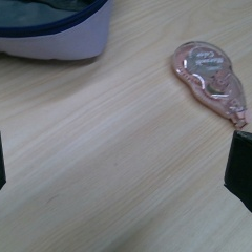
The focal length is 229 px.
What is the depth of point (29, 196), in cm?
14.3
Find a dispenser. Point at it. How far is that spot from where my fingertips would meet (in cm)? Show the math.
Where the fingertips would meet: at (114, 141), depth: about 11.4 cm
Dispenser: at (211, 80), depth: about 19.5 cm
Ahead = object depth - fingertip depth = 19.5 - 11.4 = 8.1 cm
Right of the fingertips: about 9.1 cm
Down from the fingertips: about -4.7 cm
Total distance = sqrt(ahead^2 + right^2 + down^2) = sqrt(8.1^2 + 9.1^2 + (-4.7)^2) = 13.1 cm
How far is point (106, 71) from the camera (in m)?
0.206
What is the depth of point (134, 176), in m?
0.154
